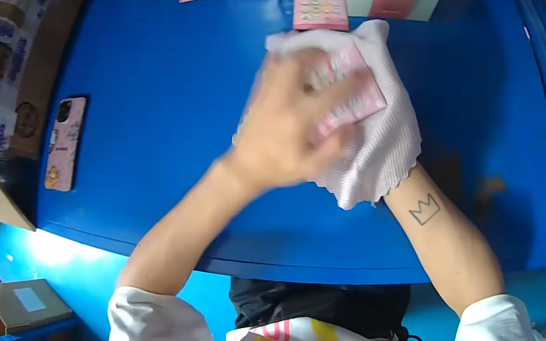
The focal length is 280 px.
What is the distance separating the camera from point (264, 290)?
54.0 centimetres

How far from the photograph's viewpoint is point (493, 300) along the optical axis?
21.2 centimetres

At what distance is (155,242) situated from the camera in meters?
0.287

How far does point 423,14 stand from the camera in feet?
1.082

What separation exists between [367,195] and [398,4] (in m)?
0.274

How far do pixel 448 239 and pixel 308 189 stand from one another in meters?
0.172

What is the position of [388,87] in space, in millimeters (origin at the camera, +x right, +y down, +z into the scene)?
(111, -80, 250)

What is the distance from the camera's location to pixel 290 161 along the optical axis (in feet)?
0.864

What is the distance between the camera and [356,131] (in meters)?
0.278

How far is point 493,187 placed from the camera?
29.6cm

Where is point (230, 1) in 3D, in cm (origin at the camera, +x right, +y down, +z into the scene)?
(-7.9, -28.7, 42.0)

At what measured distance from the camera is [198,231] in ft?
0.892

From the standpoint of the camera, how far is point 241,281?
570 millimetres

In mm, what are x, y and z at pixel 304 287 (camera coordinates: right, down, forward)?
(61, 237, 538)
